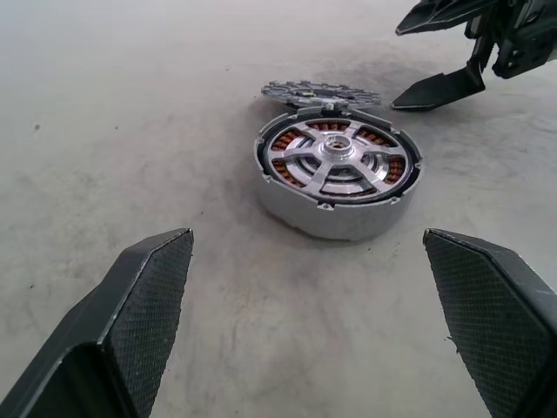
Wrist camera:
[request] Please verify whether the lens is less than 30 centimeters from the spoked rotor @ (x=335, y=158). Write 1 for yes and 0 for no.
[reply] 1
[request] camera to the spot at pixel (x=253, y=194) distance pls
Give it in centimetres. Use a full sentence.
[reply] The spot at pixel (x=253, y=194) has a depth from the camera of 20.2 centimeters.
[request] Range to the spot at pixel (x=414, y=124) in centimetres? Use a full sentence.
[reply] The distance from the camera to the spot at pixel (x=414, y=124) is 25.8 centimeters.
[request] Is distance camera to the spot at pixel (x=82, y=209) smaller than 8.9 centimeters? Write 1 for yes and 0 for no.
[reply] 0
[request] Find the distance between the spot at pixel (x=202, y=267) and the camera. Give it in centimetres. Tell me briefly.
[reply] The depth of the spot at pixel (x=202, y=267) is 16.3 centimeters.
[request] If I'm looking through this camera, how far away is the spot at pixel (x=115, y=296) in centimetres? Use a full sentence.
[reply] The spot at pixel (x=115, y=296) has a depth from the camera of 6.3 centimeters.
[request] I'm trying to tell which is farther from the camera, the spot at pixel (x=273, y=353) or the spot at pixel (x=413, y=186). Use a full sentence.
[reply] Of the spot at pixel (x=273, y=353) and the spot at pixel (x=413, y=186), the camera is farther from the spot at pixel (x=413, y=186).
